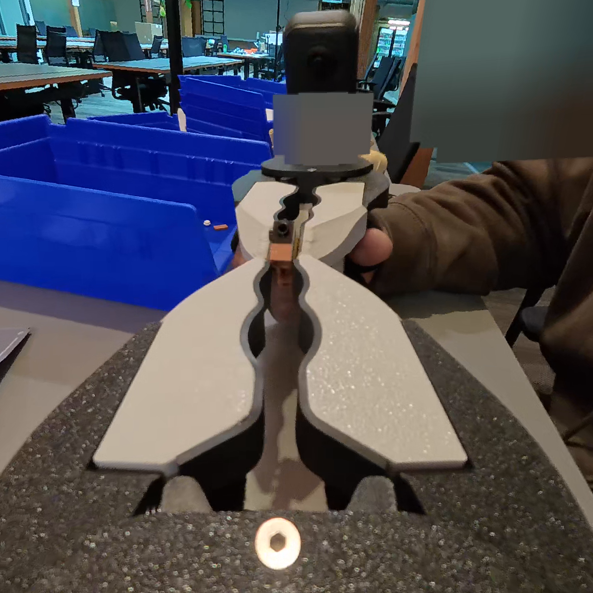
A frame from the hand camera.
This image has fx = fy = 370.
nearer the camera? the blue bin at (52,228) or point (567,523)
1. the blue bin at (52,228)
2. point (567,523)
2. point (567,523)
